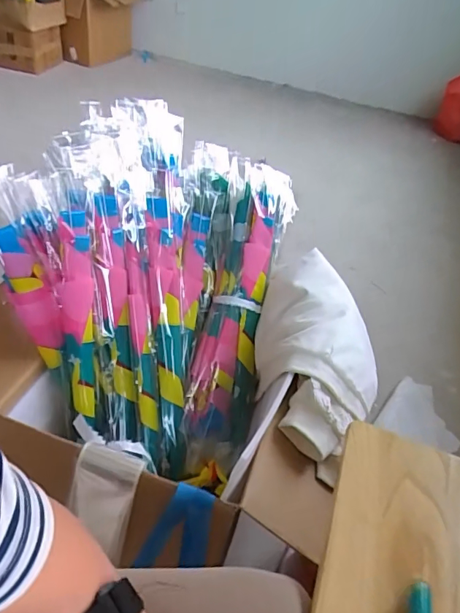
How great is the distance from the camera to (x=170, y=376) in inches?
33.69

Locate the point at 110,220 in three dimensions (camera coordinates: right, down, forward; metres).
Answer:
(-0.213, -0.154, 0.801)

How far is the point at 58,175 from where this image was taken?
77.0 centimetres

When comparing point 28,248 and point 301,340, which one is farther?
point 301,340

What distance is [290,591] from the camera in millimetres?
418

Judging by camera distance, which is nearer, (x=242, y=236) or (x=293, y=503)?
(x=293, y=503)

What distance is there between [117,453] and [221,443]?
287 mm

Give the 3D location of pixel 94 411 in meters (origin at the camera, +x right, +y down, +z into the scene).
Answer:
(-0.252, 0.196, 0.835)

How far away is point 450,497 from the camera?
1.598ft

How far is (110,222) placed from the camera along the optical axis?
80.3 cm

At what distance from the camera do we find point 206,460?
887 mm

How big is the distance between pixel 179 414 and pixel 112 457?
0.778ft

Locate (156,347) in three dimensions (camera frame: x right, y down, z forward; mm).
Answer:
(-135, 76, 829)

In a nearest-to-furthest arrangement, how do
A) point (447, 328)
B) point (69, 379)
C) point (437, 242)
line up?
1. point (69, 379)
2. point (447, 328)
3. point (437, 242)

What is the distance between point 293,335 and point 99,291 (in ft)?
1.169

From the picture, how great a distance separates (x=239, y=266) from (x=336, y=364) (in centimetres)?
29.5

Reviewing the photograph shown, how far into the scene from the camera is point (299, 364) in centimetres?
75.6

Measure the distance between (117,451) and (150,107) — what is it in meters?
0.693

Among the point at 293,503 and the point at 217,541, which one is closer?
the point at 217,541

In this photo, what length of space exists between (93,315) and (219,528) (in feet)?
1.330

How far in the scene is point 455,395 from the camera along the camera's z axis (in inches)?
50.63

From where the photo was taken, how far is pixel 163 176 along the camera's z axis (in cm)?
86.7

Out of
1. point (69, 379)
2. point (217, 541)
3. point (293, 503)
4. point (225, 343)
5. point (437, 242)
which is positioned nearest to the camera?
point (217, 541)
